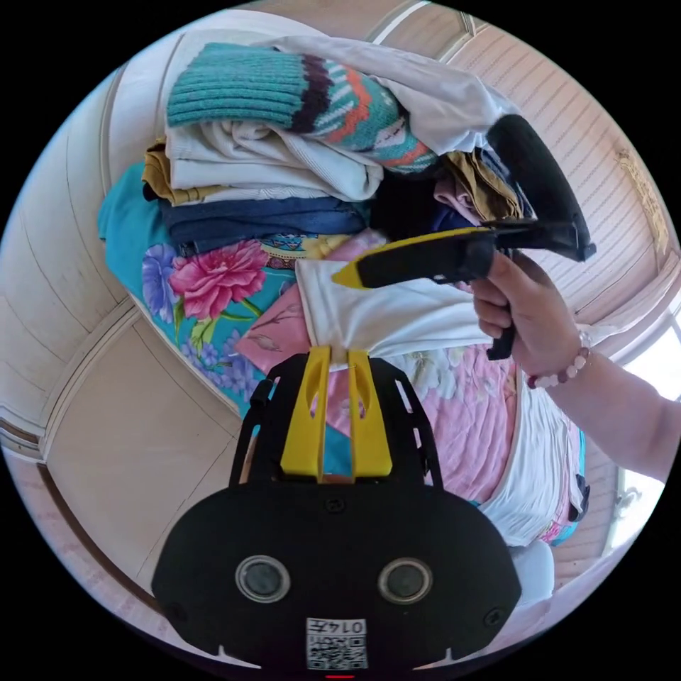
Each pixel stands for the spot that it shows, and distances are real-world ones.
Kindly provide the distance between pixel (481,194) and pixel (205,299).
Straight line: 45.7 cm.
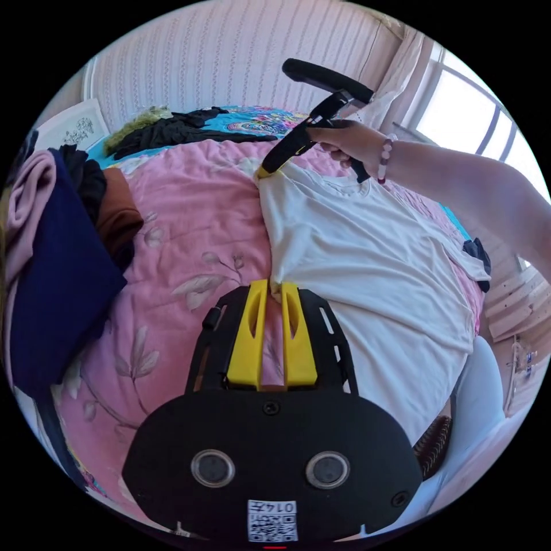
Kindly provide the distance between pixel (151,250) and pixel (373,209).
Straight line: 48.4 cm.
